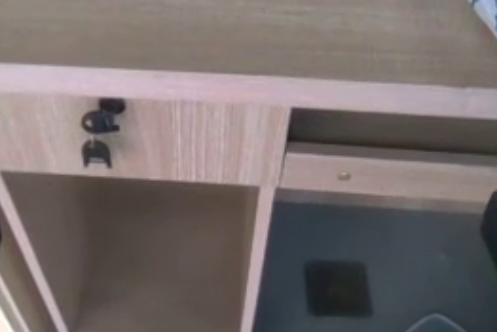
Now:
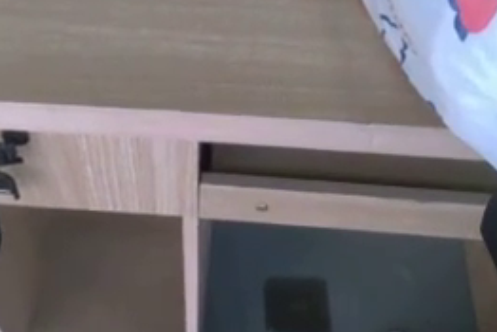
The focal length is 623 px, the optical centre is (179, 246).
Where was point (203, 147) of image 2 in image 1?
[294, 114]
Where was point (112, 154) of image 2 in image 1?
[204, 122]
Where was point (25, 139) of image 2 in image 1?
[121, 107]
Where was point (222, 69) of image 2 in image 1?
[318, 37]
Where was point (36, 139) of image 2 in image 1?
[132, 107]
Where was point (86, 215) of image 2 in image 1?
[132, 198]
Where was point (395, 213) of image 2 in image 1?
[473, 181]
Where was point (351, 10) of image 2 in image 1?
out of view
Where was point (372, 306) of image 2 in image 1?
[414, 288]
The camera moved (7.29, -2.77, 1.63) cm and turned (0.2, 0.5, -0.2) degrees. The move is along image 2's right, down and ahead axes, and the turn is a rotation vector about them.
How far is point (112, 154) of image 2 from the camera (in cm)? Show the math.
Match in image 1: (204, 122)
Lens distortion: small
With the camera's turn undone = (204, 122) rotated by (-0.2, -0.5, 0.2) degrees = (199, 124)
Shift in x = 199 − 112 = 87 px
Pixels from centre = 199 − 179 = 20 px
Depth = (focal length × move right − pixels from centre × move ahead) ÷ shift = (623 × 7.29 − 20 × 1.63) ÷ 87 = (4541.67 − 32.6) ÷ 87 = 4509.07 ÷ 87 = 51.8 cm
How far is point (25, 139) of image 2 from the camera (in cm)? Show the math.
Match in image 1: (121, 107)
Lens distortion: small
With the camera's turn undone = (121, 107) rotated by (-0.2, -0.5, 0.2) degrees = (116, 109)
Shift in x = 116 − 25 = 91 px
Pixels from centre = 116 − 179 = -63 px
Depth = (focal length × move right − pixels from centre × move ahead) ÷ shift = (623 × 7.29 − (-63) × 1.63) ÷ 91 = (4541.67 − (-102.69)) ÷ 91 = 4644.36 ÷ 91 = 51.0 cm
